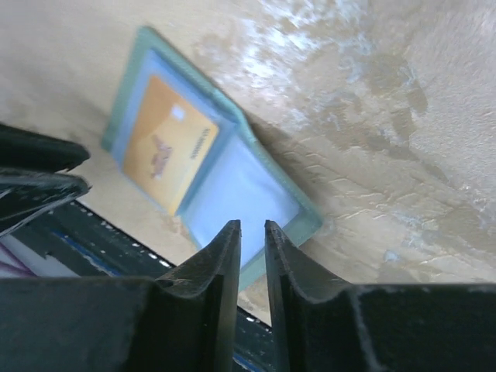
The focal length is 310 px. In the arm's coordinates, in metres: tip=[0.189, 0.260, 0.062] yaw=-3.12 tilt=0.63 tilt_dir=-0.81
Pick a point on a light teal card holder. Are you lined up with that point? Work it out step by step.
Light teal card holder: pixel (240, 184)
Where the gripper would land, going straight down: (270, 207)
Gap right in the image: about -0.022 m
Gap up in the image: about 0.007 m
Image right, in the arm's axes = (cos(yaw), sin(yaw)) = (cos(-3.12), sin(-3.12)) = (-1.000, -0.022)
Image up, in the arm's axes = (-sin(yaw), cos(yaw)) = (0.022, -1.000)
Move = gap right * image right + gap up * image up = -0.022 * (-1.000, -0.022) + 0.007 * (0.022, -1.000) = (0.022, -0.007) m
Goal = tip + move = (0.189, 0.260) + (0.022, -0.007) = (0.211, 0.253) m
Distance to move = sqrt(0.022^2 + (-0.007)^2) = 0.023 m
Lined up (within 0.02 m)? 0.023 >= 0.02, so no
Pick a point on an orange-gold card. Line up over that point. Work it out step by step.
Orange-gold card: pixel (173, 136)
Where the gripper would land, going straight down: (270, 207)
Gap right in the image: about -0.069 m
Gap up in the image: about 0.031 m
Image right, in the arm's axes = (cos(yaw), sin(yaw)) = (cos(-3.12), sin(-3.12)) = (-1.000, -0.022)
Image up, in the arm's axes = (-sin(yaw), cos(yaw)) = (0.022, -1.000)
Move = gap right * image right + gap up * image up = -0.069 * (-1.000, -0.022) + 0.031 * (0.022, -1.000) = (0.070, -0.029) m
Goal = tip + move = (0.189, 0.260) + (0.070, -0.029) = (0.259, 0.231) m
Distance to move = sqrt(0.070^2 + (-0.029)^2) = 0.076 m
Lined up before the move (within 0.02 m)? 0.076 >= 0.02, so no
